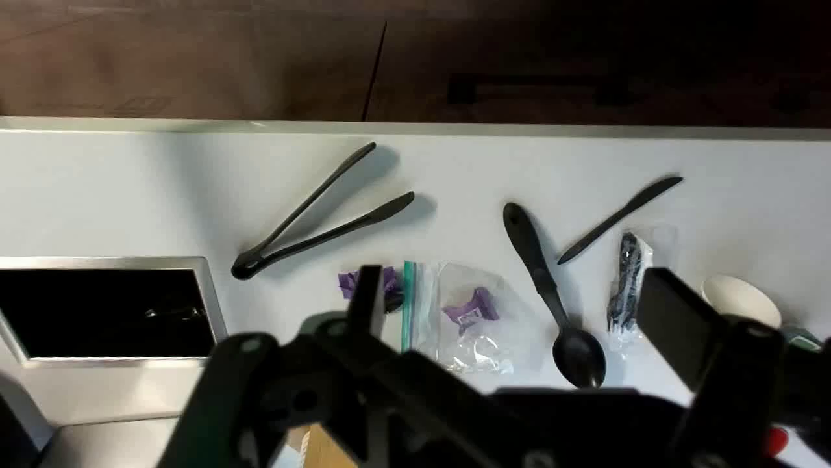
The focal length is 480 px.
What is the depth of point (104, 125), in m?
0.477
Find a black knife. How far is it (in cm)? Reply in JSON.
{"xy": [665, 184], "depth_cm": 51.1}
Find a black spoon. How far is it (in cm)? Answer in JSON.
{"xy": [575, 350], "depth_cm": 62.2}
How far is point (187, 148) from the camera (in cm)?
48.0
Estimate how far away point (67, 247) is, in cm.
54.8
